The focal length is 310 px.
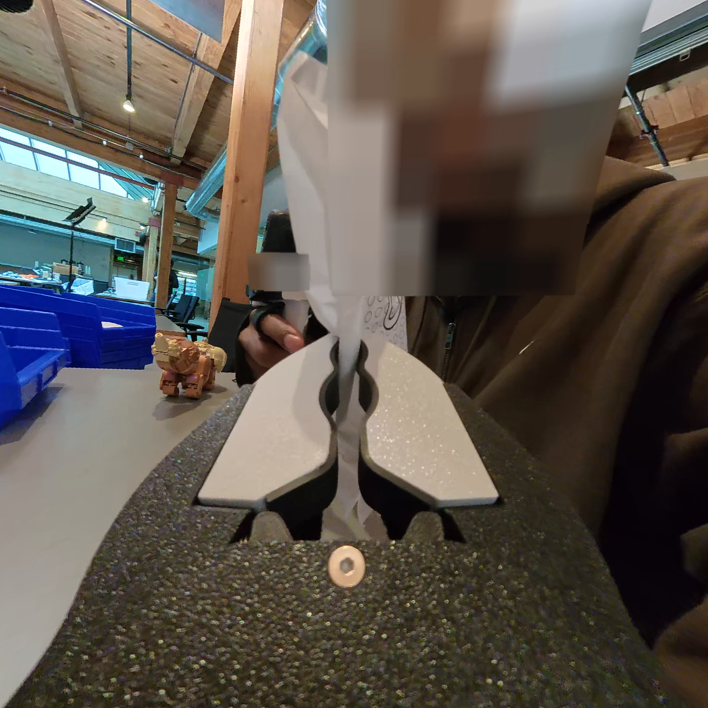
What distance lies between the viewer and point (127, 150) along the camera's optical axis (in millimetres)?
4881

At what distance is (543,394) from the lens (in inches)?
10.76

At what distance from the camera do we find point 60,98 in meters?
4.183

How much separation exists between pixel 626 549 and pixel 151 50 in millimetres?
5061

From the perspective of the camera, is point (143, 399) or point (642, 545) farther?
point (143, 399)

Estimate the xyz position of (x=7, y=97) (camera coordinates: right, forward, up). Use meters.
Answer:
(-4.597, 4.059, 3.395)

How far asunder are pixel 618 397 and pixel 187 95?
16.725 feet

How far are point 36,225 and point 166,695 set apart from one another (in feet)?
24.023

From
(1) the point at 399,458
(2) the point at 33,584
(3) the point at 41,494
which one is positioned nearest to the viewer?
(1) the point at 399,458

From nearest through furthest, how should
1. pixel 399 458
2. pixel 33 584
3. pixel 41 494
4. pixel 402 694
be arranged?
pixel 402 694 → pixel 399 458 → pixel 33 584 → pixel 41 494

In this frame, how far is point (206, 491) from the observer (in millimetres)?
64

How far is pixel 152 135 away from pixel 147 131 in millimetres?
90

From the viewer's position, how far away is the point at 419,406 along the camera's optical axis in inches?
3.43

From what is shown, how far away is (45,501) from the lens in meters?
0.212

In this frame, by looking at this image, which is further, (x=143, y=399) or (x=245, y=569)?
(x=143, y=399)

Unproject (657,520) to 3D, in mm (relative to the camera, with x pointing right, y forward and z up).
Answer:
(226, 230, -124)

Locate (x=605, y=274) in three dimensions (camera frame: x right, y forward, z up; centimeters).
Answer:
(20.8, 25.8, 6.5)

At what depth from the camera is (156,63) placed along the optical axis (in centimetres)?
341.6

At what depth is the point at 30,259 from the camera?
4.893 metres

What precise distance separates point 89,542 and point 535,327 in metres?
0.380

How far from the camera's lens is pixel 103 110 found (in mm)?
4352

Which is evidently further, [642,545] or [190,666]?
[642,545]

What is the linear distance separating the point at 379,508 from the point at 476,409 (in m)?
0.038
